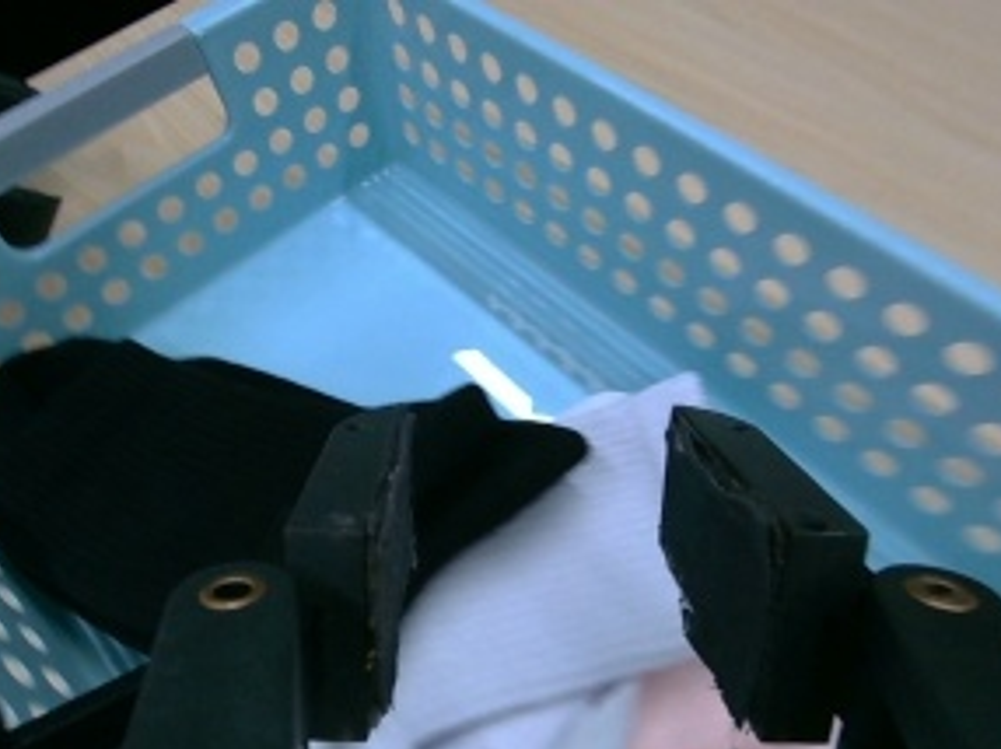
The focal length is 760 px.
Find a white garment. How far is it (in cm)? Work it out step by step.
Pixel: (540, 621)
Endpoints: (451, 566), (630, 695)
Span in pixels = √((630 - 451)² + (695 - 566)²) = 221 px
Physical span ≈ 5.2 cm
Depth = focal length · physical span / span in pixels = 760 · 5.2 / 221 = 17.9 cm
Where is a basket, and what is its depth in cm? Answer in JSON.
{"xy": [449, 211], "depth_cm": 28.7}
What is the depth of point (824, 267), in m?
0.177
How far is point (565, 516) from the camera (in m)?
0.198
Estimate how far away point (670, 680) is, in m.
0.185
